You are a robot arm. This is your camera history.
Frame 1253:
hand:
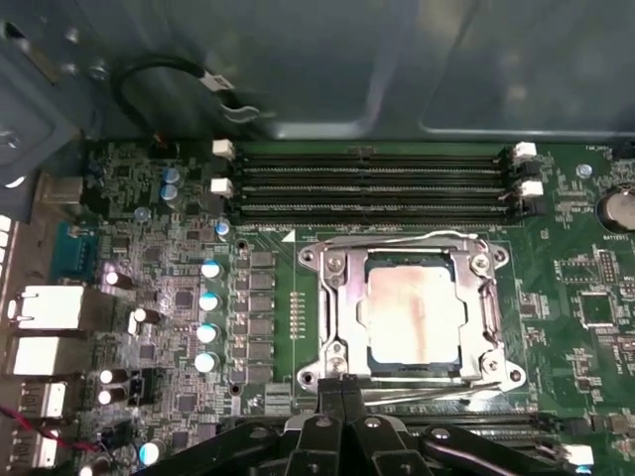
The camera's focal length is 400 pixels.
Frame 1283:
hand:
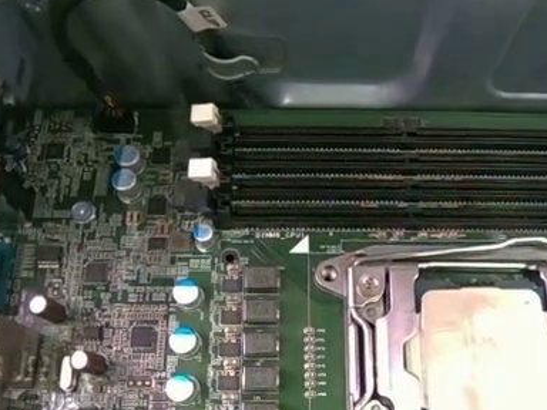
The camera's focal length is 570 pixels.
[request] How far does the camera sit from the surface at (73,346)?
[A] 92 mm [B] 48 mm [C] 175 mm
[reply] C
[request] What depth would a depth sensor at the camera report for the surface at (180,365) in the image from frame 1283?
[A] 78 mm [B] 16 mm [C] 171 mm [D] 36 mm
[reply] C
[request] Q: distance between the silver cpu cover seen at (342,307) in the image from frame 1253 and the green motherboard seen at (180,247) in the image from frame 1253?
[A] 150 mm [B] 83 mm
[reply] B
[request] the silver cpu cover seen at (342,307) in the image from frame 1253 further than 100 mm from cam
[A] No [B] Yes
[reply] B
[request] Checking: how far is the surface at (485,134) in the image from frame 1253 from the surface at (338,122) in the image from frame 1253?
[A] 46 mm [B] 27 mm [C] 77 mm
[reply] C
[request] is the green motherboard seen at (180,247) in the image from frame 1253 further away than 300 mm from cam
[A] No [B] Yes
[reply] A
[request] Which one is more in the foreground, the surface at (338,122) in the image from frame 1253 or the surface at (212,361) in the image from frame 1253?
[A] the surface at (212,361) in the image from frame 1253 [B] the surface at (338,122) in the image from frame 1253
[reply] A
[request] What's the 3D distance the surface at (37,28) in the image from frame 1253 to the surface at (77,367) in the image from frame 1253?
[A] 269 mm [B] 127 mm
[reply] B
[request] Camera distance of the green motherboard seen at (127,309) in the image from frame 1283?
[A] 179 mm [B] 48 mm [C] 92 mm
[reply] A
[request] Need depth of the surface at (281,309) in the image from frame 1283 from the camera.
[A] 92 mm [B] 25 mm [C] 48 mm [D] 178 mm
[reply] D
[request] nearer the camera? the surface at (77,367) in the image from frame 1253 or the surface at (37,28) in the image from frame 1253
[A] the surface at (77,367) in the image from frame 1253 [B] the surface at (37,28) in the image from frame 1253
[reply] B
